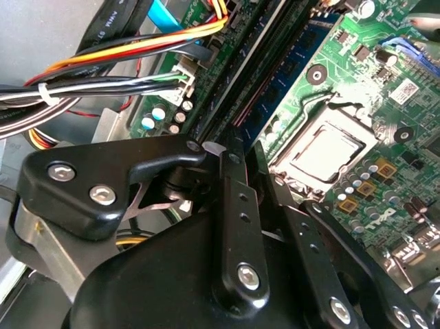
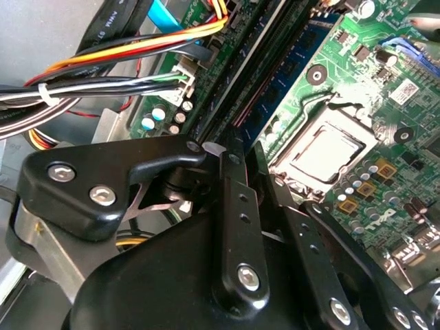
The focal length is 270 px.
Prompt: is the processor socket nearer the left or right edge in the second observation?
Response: right

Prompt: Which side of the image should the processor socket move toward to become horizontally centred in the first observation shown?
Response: left

